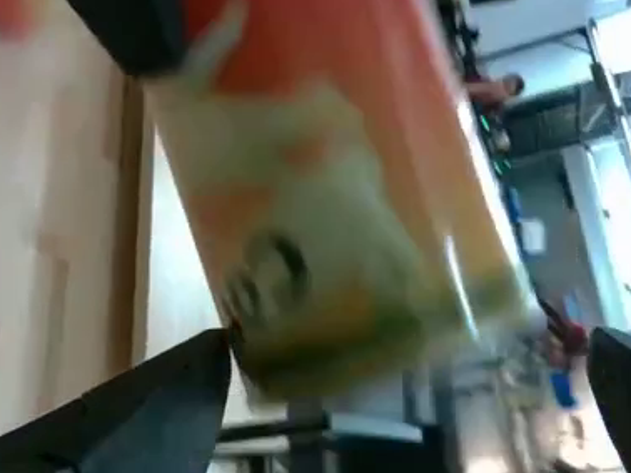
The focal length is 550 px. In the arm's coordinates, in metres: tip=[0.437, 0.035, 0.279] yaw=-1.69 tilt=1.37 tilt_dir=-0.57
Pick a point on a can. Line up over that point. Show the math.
Can: at (343, 219)
Going straight down, the gripper lands: left of the picture
Offset right in the picture ≈ -0.030 m (as if seen from straight overhead; perspective puts the point's pixel right of the landing spot)
Offset up in the picture ≈ 0.014 m
Picture right, in the arm's axes = (cos(yaw), sin(yaw)) = (cos(-1.69), sin(-1.69)) = (-0.119, -0.993)
Picture up, in the arm's axes = (-sin(yaw), cos(yaw)) = (0.993, -0.119)
Move = offset right × picture right + offset up × picture up = -0.030 × (-0.119, -0.993) + 0.014 × (0.993, -0.119) = (0.017, 0.028) m
Target = tip + move = (0.437, 0.035) + (0.017, 0.028) = (0.454, 0.063) m
Length of the move = √(0.017² + 0.028²) = 0.033 m
Lined up before the move (within 0.02 m)? 0.033 ≥ 0.02, so no
